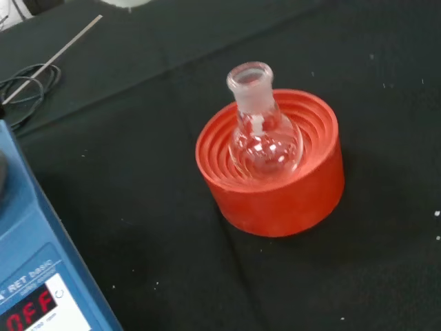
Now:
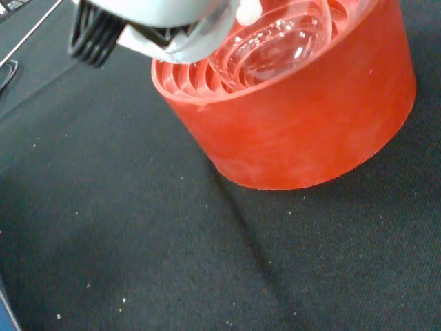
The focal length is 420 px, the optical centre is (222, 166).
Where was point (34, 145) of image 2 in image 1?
[83, 155]
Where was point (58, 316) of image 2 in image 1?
[113, 287]
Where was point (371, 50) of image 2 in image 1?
[318, 180]
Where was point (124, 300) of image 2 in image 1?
[157, 283]
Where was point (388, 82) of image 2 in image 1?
[325, 193]
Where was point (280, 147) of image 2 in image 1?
[263, 217]
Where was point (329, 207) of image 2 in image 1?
[283, 252]
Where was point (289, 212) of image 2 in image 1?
[261, 250]
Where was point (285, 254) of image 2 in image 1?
[255, 274]
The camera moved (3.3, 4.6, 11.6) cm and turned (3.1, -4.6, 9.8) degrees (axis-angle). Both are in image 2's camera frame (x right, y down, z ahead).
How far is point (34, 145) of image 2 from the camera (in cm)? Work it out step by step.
In image 1: (83, 155)
Lens distortion: small
Without the rotation = (83, 155) rotated by (-3.1, 4.6, -9.8) degrees = (121, 198)
Disparity in x = 121 - 34 = 87 px
Pixels from centre = 121 - 222 = -101 px
Depth = (focal length * move right - pixels from centre * move ahead) / disparity = (420 * 3.3 - (-101) * 11.6) / 87 = (1386 - (-1171.6)) / 87 = 2557.6 / 87 = 29.4 cm
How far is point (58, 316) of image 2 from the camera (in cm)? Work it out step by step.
In image 1: (113, 287)
Lens distortion: small
Without the rotation = (113, 287) rotated by (-3.1, 4.6, -9.8) degrees = (171, 324)
Disparity in x = 171 - 58 = 113 px
Pixels from centre = 171 - 222 = -51 px
Depth = (focal length * move right - pixels from centre * move ahead) / disparity = (420 * 3.3 - (-51) * 11.6) / 113 = (1386 - (-591.6)) / 113 = 1977.6 / 113 = 17.5 cm
